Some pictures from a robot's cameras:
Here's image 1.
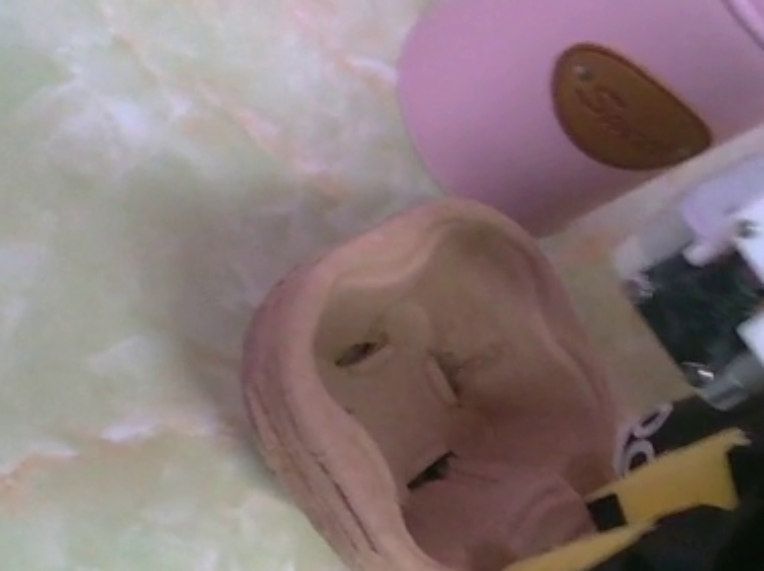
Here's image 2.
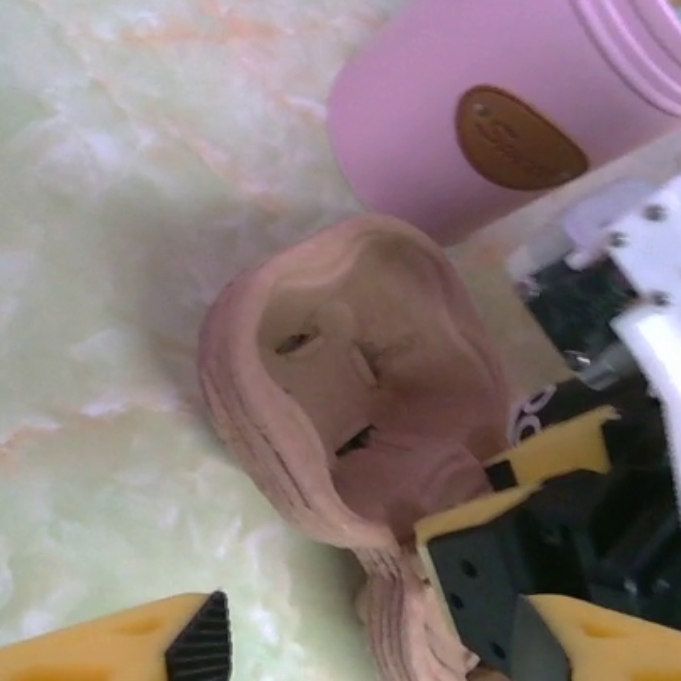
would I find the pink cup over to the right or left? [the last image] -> right
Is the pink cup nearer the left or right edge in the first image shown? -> right
